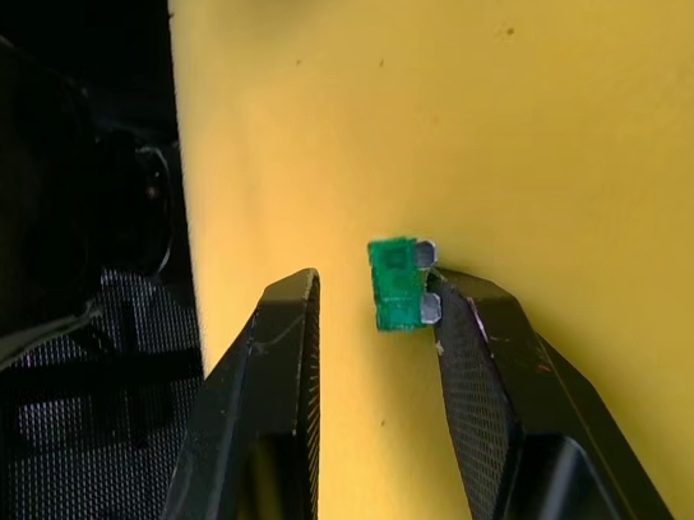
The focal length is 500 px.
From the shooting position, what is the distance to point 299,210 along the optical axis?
0.12m

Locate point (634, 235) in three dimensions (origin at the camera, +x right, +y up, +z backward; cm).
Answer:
(4.0, 0.3, -7.0)

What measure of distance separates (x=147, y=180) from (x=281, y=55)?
160mm

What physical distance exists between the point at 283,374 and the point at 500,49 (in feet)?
0.21

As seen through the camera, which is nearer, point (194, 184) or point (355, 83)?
point (355, 83)

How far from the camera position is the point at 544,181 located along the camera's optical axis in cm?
7.9

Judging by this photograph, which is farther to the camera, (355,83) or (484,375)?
(355,83)

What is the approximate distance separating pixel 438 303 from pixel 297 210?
0.162 feet

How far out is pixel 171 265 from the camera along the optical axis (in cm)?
28.0

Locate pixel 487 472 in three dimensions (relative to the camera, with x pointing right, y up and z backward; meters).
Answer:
(0.019, -0.029, -0.069)

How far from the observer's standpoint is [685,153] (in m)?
0.07

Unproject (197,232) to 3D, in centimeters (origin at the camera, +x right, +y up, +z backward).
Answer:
(-5.0, 0.9, -16.7)

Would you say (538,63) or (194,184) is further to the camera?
(194,184)

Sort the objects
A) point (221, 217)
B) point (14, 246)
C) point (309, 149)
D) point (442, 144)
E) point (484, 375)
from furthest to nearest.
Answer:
1. point (14, 246)
2. point (221, 217)
3. point (309, 149)
4. point (442, 144)
5. point (484, 375)

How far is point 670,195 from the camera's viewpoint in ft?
0.22

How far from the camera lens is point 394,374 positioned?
10.2 centimetres

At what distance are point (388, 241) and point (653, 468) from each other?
0.05 meters

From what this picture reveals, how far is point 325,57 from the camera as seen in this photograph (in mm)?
117

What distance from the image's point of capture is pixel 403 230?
101 mm

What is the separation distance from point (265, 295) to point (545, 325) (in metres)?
0.04

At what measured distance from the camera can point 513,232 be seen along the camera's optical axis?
0.272ft

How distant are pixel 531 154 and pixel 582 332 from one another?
0.03 meters

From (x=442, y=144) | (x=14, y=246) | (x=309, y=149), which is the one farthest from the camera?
(x=14, y=246)
